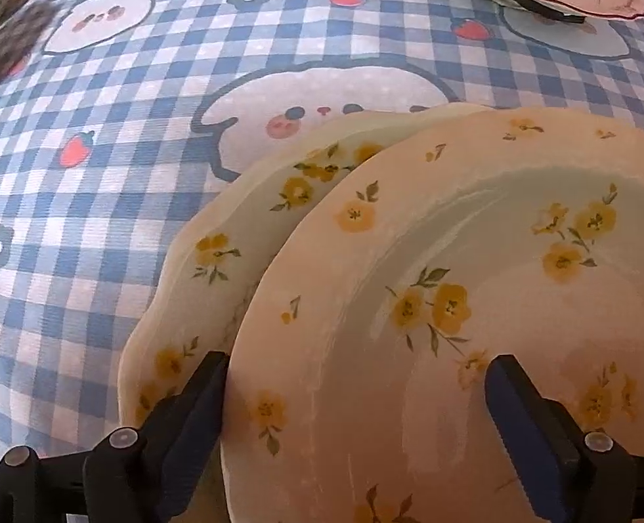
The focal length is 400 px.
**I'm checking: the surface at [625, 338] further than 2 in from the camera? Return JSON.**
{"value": true}

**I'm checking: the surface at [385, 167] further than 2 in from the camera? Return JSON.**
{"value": true}

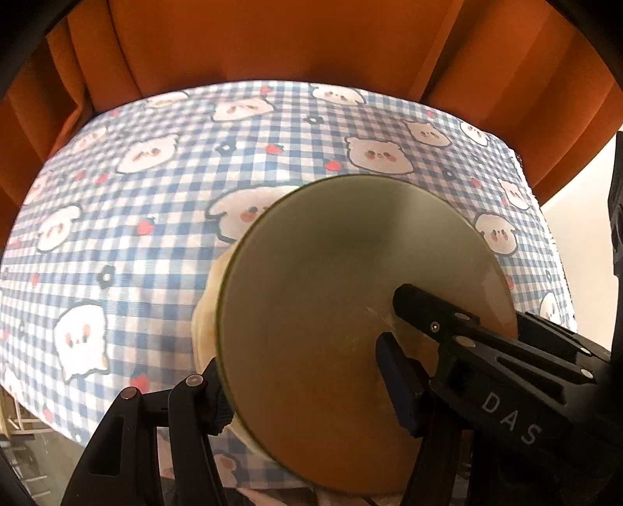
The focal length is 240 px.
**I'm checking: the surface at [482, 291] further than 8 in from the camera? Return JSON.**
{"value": false}

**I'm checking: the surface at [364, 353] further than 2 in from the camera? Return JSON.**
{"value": true}

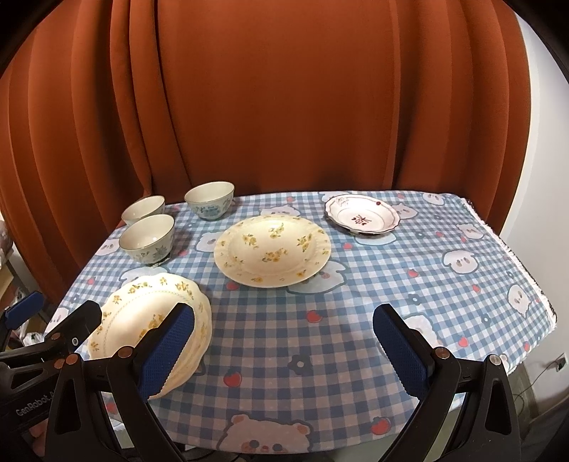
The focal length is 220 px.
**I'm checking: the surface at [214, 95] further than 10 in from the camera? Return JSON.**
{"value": true}

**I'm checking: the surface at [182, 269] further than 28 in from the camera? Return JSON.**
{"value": false}

